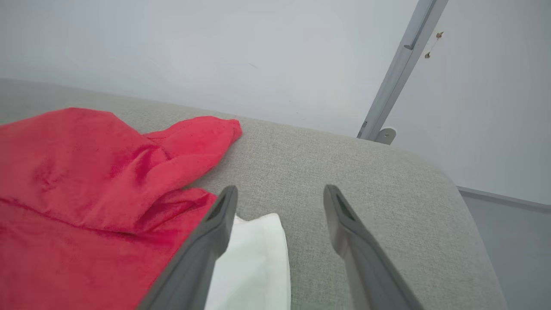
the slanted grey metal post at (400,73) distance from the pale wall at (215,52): 39 centimetres
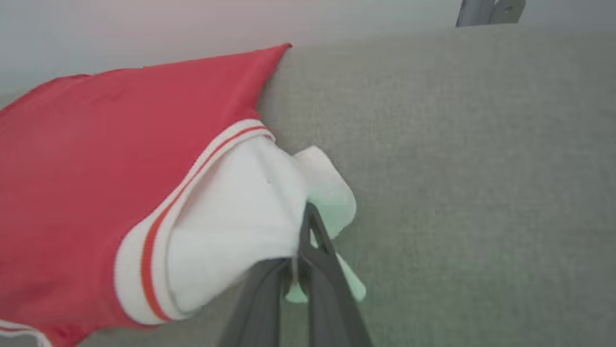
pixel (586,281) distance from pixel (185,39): 46 centimetres
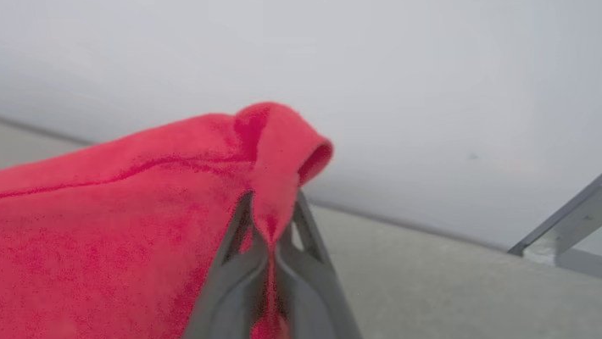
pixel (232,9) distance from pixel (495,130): 23 centimetres
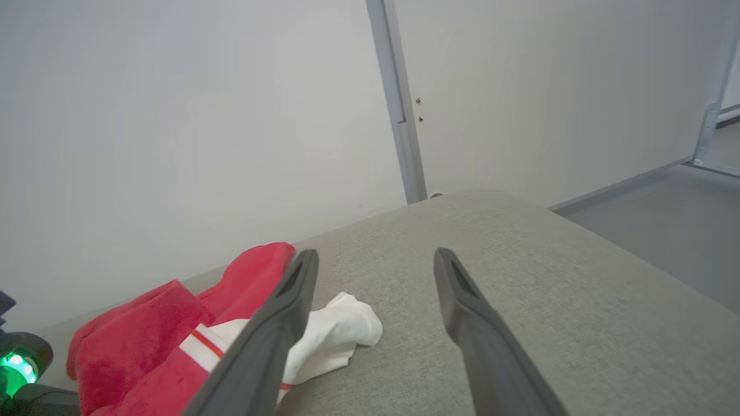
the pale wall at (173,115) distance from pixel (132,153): 10 centimetres
